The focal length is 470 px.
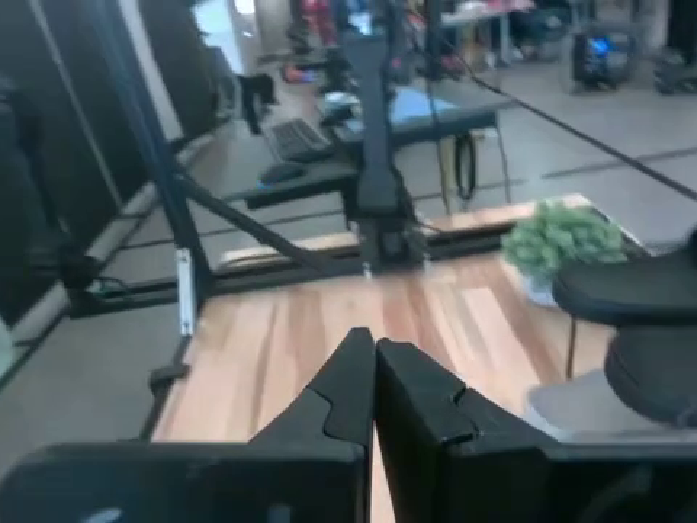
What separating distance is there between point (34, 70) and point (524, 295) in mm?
3509

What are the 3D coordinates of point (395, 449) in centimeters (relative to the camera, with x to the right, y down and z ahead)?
(0.8, 3.3, 8.2)

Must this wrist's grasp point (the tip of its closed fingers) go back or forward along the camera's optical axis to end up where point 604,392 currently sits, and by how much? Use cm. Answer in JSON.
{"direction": "forward", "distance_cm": 40.8}

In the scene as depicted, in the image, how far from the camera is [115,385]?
208.1 cm

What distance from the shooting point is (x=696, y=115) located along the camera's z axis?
3843mm

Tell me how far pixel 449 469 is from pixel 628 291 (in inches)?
16.82

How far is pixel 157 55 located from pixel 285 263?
424.1 cm

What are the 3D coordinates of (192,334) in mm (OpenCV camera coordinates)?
(-267, 125, 789)

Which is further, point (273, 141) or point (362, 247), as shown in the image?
point (273, 141)

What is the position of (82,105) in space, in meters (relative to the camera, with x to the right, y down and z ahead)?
(-1.999, -1.171, 3.424)

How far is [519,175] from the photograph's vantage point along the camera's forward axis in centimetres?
337.0

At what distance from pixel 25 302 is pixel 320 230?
1.774m

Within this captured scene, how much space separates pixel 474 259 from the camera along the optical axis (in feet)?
2.803

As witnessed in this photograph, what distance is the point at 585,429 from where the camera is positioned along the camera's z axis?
0.482 metres

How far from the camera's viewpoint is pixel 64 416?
6.392 feet

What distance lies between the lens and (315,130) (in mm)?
1459

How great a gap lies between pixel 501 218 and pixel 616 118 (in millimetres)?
3914

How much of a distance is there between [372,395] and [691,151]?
4.030m

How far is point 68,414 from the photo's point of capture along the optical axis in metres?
1.953

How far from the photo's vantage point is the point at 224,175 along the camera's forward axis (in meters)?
1.320

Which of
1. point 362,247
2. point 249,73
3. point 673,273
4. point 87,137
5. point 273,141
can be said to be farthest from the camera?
point 249,73

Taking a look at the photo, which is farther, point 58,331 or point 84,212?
point 84,212

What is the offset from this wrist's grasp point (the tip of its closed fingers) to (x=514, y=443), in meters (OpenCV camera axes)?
(0.014, 0.003, -0.052)

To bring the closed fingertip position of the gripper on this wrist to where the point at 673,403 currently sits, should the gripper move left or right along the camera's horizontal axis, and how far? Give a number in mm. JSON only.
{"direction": "right", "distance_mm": 206}

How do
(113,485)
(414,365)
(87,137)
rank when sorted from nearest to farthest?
1. (113,485)
2. (414,365)
3. (87,137)

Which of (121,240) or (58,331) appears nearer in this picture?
(58,331)

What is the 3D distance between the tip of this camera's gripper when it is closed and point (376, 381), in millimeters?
27
